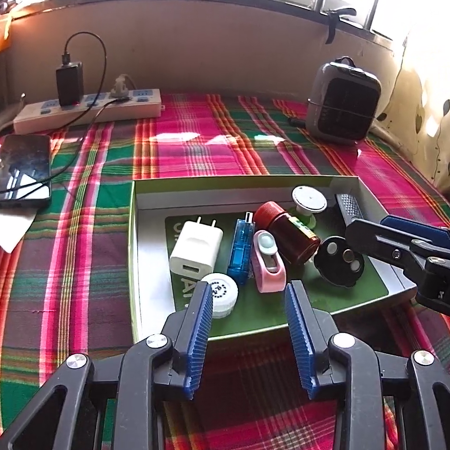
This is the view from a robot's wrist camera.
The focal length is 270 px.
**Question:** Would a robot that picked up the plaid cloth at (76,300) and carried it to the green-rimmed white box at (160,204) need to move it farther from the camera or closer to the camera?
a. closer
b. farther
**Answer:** b. farther

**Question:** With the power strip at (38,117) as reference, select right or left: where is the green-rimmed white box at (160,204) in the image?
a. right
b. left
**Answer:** a. right

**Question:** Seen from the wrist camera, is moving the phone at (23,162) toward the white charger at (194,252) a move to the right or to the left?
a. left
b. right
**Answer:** b. right

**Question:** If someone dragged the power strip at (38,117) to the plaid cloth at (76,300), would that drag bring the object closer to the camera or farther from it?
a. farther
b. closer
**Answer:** b. closer

